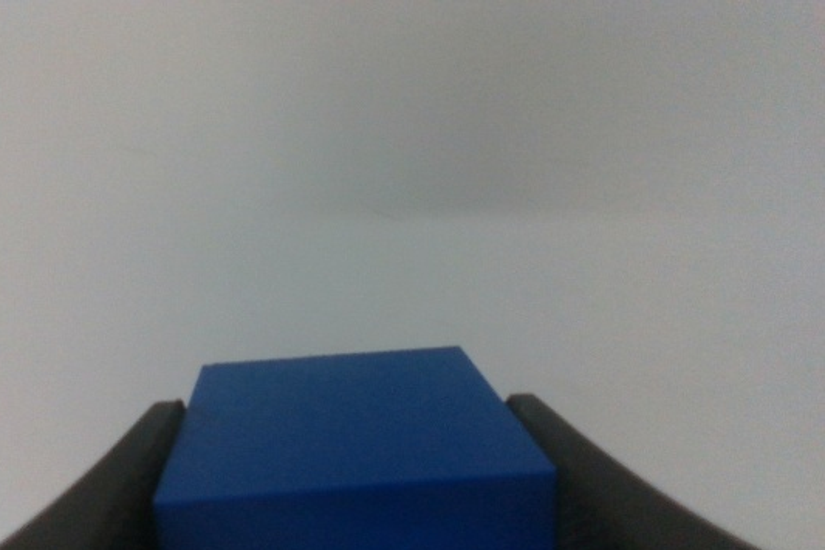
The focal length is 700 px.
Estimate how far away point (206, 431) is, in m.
0.112
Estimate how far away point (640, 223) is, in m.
0.226
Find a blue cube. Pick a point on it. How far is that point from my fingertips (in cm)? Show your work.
Where the fingertips would meet: pixel (359, 450), depth ≈ 11.9 cm
Blue cube: pixel (352, 454), depth ≈ 10.4 cm
Forward = object depth - fingertip depth = 10.4 - 11.9 = -1.5 cm
Right of the fingertips ≈ -0.2 cm
Down from the fingertips ≈ -0.3 cm
Straight-line distance = √(forward² + right² + down²) = √((-1.5)² + (-0.2)² + (-0.3)²) = 1.5 cm
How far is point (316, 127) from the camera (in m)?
0.217
